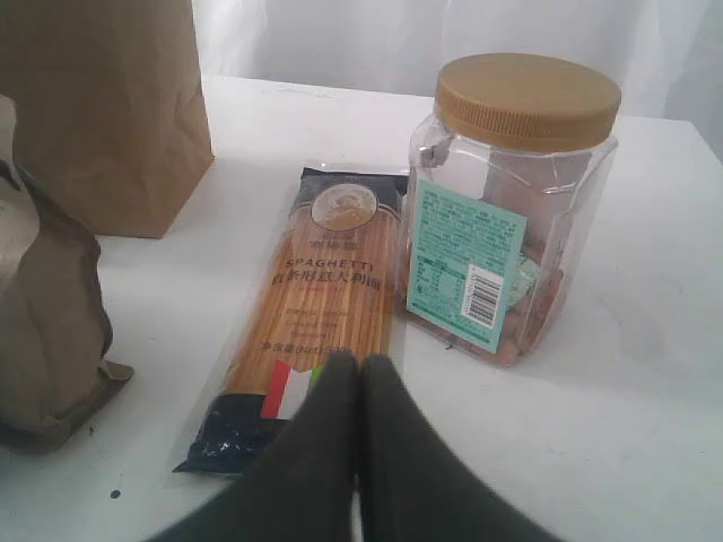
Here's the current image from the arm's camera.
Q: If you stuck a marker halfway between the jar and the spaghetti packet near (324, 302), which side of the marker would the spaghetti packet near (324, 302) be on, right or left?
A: left
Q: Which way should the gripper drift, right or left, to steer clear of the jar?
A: left
